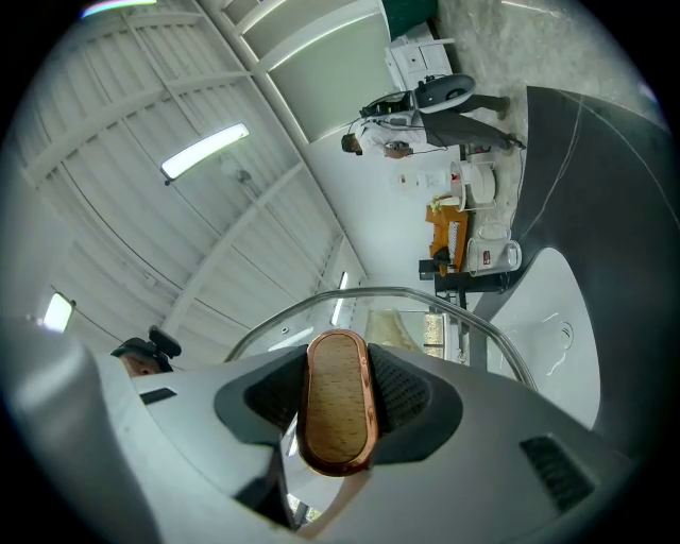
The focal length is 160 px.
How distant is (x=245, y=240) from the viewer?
187.5 centimetres

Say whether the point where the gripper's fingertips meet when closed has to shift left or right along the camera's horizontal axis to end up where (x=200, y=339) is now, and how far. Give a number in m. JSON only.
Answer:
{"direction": "left", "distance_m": 1.441}

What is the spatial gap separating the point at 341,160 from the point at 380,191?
36.89 inches

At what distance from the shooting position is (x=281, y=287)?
2.364 metres

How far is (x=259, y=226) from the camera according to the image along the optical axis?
2.068 metres

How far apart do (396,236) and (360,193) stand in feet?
4.273

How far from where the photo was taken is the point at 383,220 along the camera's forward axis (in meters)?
3.379

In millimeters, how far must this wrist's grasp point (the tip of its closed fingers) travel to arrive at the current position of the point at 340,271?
3936

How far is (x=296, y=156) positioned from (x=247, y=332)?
2.928 metres

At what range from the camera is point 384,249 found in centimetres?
402.9

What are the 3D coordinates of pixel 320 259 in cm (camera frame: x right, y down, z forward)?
(-40.0, -18.6, 331.7)

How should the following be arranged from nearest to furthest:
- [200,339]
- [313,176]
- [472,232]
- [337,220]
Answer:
[200,339]
[472,232]
[313,176]
[337,220]

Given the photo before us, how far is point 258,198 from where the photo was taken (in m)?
1.924

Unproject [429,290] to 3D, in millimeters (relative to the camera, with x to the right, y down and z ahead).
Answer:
(2465, 599, 4038)

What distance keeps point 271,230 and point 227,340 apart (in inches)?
62.92

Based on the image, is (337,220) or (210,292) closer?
(210,292)

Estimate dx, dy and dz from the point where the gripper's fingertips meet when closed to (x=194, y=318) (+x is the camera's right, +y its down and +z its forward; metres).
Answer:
(-1.462, 0.451, 1.164)

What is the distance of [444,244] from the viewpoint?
290.7 centimetres

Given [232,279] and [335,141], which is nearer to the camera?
[232,279]

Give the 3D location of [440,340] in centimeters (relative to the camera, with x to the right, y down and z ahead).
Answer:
(246.8, 176.2, 337.1)

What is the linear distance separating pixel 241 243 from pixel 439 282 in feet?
6.907

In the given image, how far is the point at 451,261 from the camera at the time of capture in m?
2.807

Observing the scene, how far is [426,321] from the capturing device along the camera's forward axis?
12.344 feet

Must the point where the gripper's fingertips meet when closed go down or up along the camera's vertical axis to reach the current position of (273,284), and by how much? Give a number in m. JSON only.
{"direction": "down", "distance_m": 0.174}

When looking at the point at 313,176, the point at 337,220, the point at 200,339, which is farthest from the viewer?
the point at 337,220

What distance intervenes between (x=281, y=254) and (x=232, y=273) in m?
0.843

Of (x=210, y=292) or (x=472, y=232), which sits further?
(x=472, y=232)
